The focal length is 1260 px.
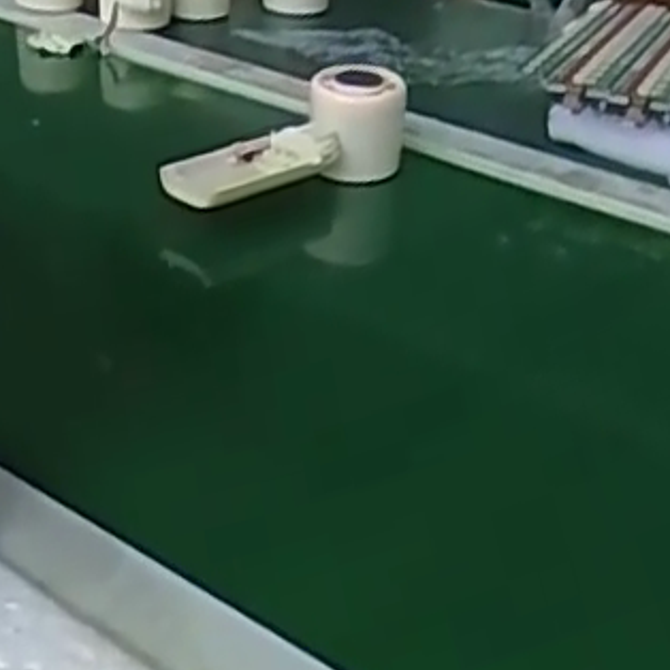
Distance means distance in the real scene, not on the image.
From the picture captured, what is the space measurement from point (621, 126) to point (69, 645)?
50.3 cm

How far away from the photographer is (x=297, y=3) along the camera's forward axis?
1.013m

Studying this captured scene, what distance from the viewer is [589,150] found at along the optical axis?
78.0 cm

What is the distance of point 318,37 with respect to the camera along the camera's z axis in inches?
38.24

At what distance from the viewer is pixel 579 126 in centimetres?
77.5

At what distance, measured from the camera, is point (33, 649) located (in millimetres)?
379

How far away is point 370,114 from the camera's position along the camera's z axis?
0.719 meters

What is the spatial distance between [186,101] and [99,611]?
0.635 meters

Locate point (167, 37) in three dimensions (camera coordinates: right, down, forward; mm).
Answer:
(-129, -230, 963)

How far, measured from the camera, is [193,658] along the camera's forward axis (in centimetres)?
39.4

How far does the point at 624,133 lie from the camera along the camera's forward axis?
0.761 metres

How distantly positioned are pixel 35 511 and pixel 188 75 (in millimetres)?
557

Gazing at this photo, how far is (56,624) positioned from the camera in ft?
1.283

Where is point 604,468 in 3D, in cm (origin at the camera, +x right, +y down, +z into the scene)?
(14.0, 6.9, 66.4)

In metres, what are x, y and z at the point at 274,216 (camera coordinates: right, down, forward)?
(-0.036, -0.070, 0.741)
